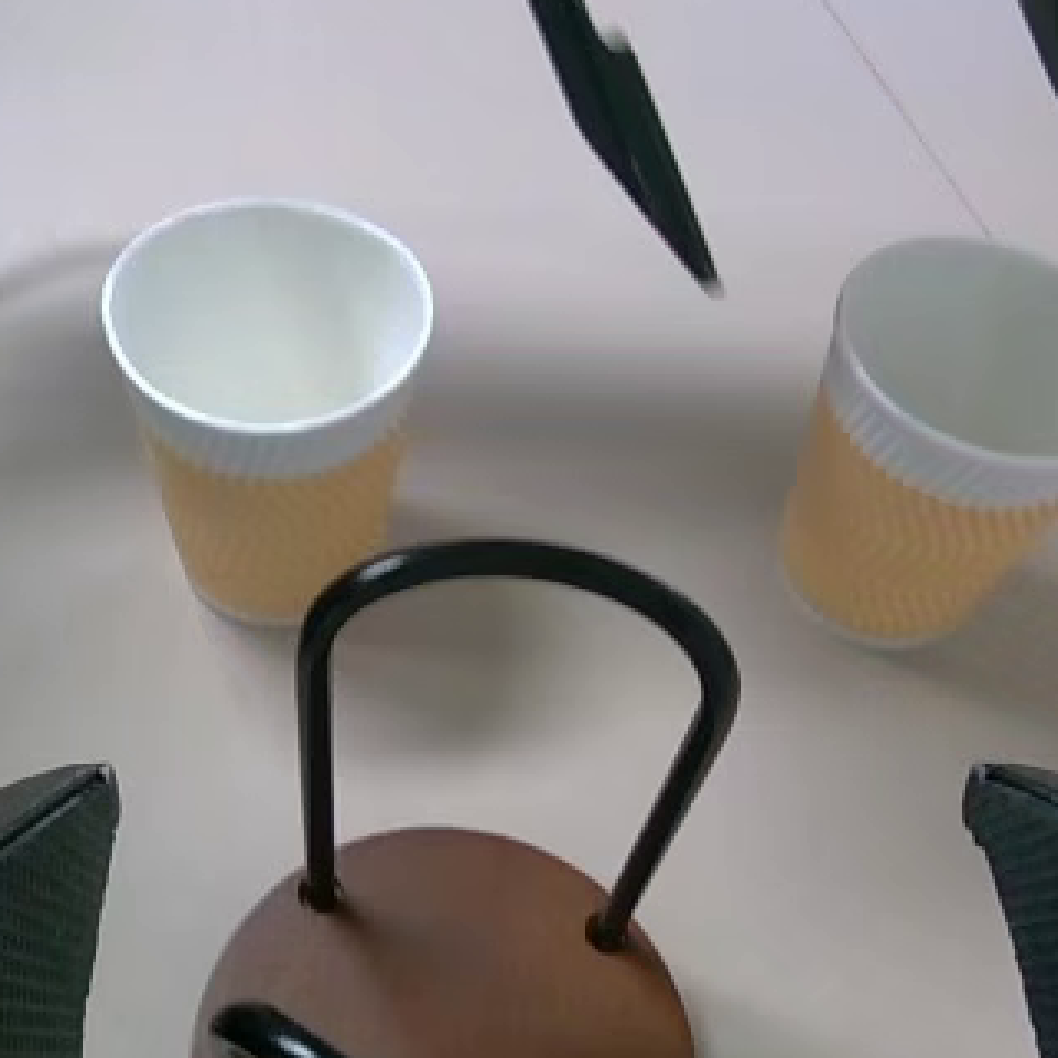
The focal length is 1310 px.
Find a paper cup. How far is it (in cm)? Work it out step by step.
Location: (269, 322)
Endpoints: (150, 446), (417, 358)
Apparent size = √((417 − 150)² + (446 − 358)²) = 281 px
True size ≈ 6.3 cm
Distance = focal length × true size ÷ apparent size = 1310 × 6.3 ÷ 281 = 29.4 cm
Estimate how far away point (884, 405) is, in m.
0.287
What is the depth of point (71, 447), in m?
0.371
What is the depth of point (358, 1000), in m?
0.278
